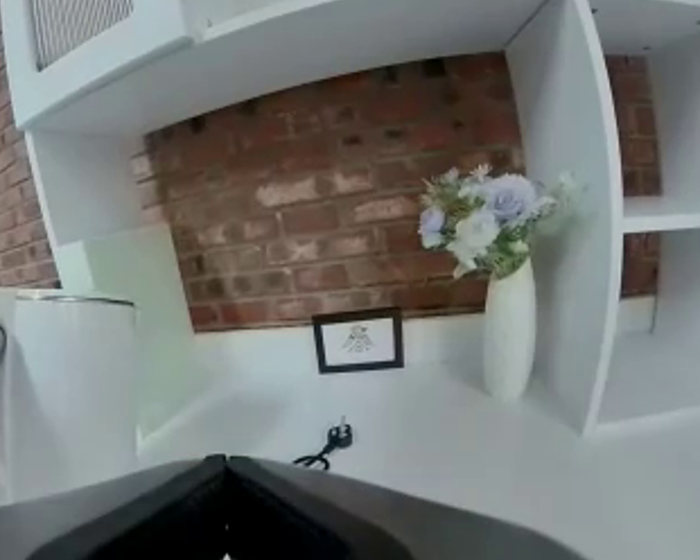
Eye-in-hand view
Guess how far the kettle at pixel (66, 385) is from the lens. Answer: Roughly 0.222 meters
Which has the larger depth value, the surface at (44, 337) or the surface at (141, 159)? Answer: The surface at (141, 159)
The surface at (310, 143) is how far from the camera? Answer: Roughly 0.635 meters
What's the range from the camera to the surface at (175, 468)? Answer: Roughly 0.084 meters
